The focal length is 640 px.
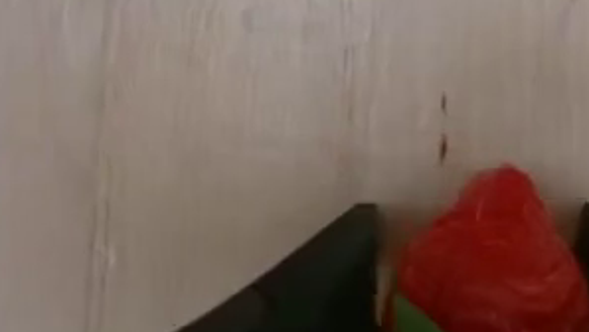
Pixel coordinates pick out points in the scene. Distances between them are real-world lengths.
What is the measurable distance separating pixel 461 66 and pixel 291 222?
0.04m

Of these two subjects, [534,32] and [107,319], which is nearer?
[534,32]

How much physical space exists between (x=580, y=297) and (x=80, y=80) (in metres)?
0.08

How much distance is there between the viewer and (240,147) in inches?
4.03

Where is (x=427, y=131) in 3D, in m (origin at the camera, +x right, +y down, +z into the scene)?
(0.020, -0.005, 0.096)

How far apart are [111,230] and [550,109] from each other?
0.07m

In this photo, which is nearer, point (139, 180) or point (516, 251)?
point (516, 251)

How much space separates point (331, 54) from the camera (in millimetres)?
98

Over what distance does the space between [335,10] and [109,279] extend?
2.20 inches

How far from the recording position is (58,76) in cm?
10.7

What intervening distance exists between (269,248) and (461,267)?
0.121ft

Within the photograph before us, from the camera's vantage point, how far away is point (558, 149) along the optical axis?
0.09 meters

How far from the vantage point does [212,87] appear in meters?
0.10

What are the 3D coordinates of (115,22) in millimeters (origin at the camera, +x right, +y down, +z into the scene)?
(-27, -23, 104)

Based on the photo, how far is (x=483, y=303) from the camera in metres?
0.07

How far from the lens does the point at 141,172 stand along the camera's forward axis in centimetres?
10.6

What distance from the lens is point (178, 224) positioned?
0.348ft

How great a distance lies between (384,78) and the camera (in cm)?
9.6

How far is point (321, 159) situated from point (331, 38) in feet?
0.06

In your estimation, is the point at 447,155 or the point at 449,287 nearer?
the point at 449,287

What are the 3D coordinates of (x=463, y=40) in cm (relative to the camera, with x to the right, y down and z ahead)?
(2.5, -1.9, 9.3)
